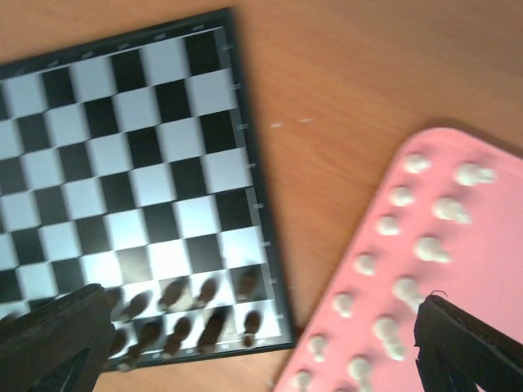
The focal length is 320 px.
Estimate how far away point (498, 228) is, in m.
0.258
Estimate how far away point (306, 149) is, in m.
0.268
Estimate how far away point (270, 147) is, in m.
0.271
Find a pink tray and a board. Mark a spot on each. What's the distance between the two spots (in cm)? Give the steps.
Pink tray: pixel (480, 281), depth ≈ 26.4 cm
Board: pixel (133, 187), depth ≈ 26.8 cm
Difference in the image plane ≈ 30.0 cm
Depth difference = 26.8 - 26.4 = 0.4 cm
Total distance = √(difference in the image plane² + depth difference²) = √(30.0² + 0.4²) = 30.0 cm
